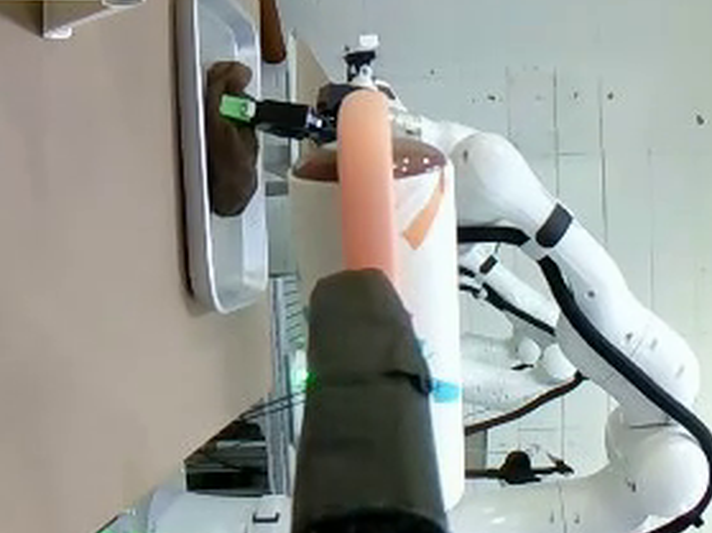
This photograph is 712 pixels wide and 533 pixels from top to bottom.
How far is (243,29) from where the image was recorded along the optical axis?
116.0 cm

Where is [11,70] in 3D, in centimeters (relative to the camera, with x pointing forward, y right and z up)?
(54.6, -21.5, 12.7)

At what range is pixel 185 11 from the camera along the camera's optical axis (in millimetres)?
912

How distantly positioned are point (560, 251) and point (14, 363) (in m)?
0.569

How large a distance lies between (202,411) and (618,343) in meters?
0.441

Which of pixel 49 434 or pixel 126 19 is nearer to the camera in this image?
pixel 49 434

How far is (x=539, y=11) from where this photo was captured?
430.4cm

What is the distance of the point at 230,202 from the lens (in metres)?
1.053

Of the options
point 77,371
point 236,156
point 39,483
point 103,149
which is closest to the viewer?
point 39,483

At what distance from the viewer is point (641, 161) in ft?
13.834

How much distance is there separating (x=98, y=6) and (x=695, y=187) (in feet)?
13.167

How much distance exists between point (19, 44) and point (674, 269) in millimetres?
4016

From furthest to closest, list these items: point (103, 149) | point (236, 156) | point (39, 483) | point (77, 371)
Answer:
point (236, 156)
point (103, 149)
point (77, 371)
point (39, 483)

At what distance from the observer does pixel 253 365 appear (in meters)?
1.234

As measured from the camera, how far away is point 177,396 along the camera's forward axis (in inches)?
34.57

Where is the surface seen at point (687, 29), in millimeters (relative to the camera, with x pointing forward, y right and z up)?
(4179, 1587, 1176)

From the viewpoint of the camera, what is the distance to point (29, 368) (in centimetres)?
55.9

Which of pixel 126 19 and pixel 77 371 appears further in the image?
pixel 126 19

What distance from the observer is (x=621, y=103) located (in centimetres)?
423.7

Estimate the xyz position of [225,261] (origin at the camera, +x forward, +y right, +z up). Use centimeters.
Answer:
(107.8, -15.3, 0.8)

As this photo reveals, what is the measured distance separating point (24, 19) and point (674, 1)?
4190 mm

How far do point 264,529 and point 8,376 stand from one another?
66.5cm

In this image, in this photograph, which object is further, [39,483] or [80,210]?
[80,210]
